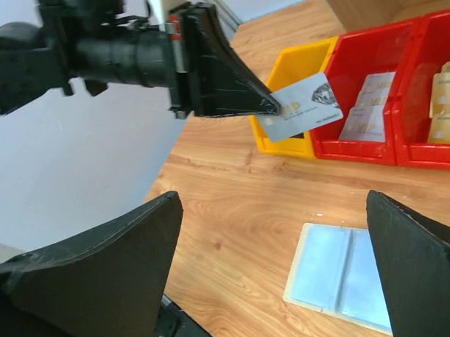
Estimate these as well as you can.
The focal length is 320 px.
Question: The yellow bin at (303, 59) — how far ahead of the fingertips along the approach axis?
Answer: 395 millimeters.

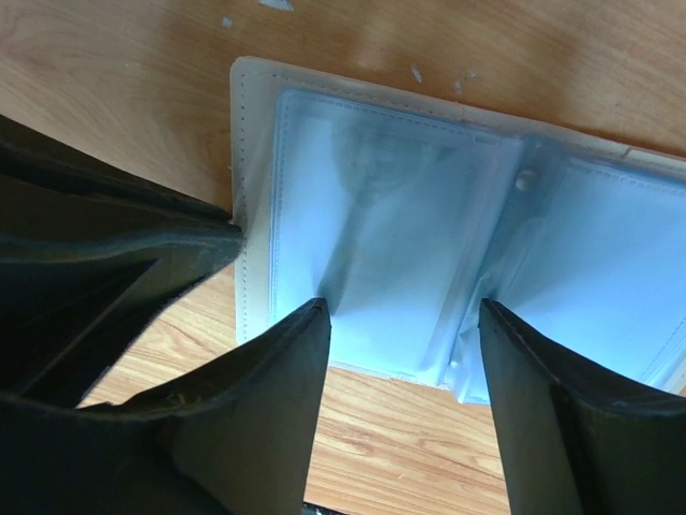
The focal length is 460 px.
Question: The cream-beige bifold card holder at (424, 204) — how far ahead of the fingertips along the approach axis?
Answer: 12 millimeters.

